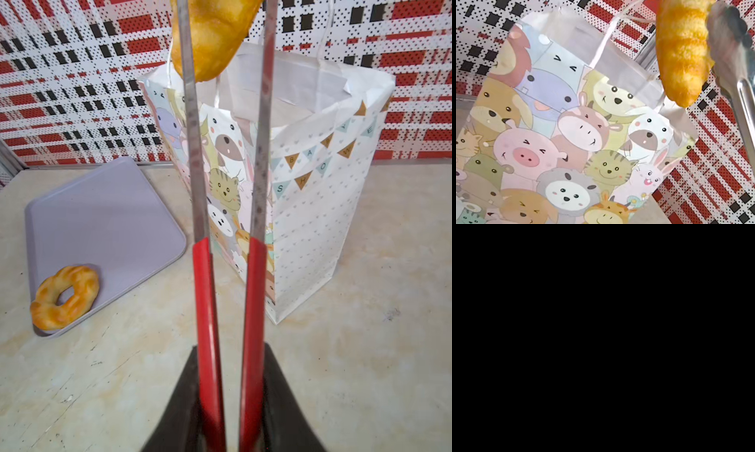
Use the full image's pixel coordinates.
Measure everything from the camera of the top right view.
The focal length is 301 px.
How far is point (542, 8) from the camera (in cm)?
55.7
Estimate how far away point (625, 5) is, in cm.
66.9
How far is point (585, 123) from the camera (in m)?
0.296
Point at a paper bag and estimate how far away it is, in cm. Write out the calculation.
Location: (548, 157)
Edges: (475, 103), (652, 191)
Size in the image = √((652 − 475)² + (191 − 103)²) = 198 px
Actual size ≈ 20.3 cm
Distance = focal length × actual size ÷ size in the image = 301 × 20.3 ÷ 198 = 30.9 cm
